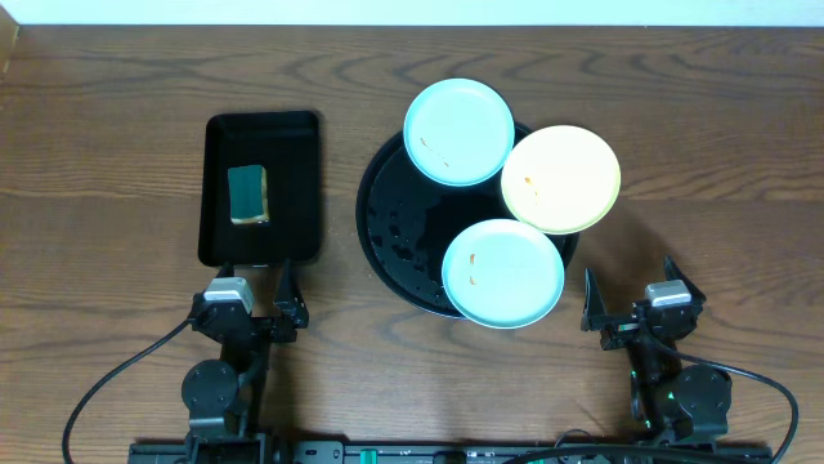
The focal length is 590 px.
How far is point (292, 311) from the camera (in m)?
0.708
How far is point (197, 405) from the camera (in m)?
0.581
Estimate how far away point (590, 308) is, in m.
0.707
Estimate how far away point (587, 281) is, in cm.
75.7
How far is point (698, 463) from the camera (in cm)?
62.8
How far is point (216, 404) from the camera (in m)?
0.581
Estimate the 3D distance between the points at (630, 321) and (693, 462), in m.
0.161
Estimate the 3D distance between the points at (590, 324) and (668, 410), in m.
0.128
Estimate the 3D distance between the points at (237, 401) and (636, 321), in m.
0.456
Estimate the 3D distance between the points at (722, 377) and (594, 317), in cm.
15.0
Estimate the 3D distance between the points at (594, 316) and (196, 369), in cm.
44.9
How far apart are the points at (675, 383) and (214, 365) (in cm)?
46.8
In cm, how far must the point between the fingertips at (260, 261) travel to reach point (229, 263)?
4.0
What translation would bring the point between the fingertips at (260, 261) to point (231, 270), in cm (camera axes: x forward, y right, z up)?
0.4, -3.9, -1.2
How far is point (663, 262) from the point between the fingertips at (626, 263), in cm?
4.8
